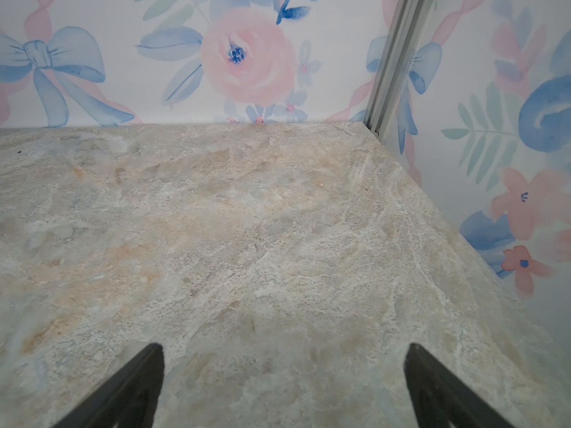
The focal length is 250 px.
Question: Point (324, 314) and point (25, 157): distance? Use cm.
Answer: My estimate is 38.3 cm.

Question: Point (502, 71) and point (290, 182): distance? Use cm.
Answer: My estimate is 25.7 cm.

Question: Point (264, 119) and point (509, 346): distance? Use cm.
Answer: My estimate is 41.7 cm.

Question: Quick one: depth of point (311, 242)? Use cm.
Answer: Maybe 24.7 cm.

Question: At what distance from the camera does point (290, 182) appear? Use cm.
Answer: Point (290, 182) sits about 31.2 cm away.

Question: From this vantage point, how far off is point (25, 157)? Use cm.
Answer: Roughly 30.0 cm from the viewpoint.

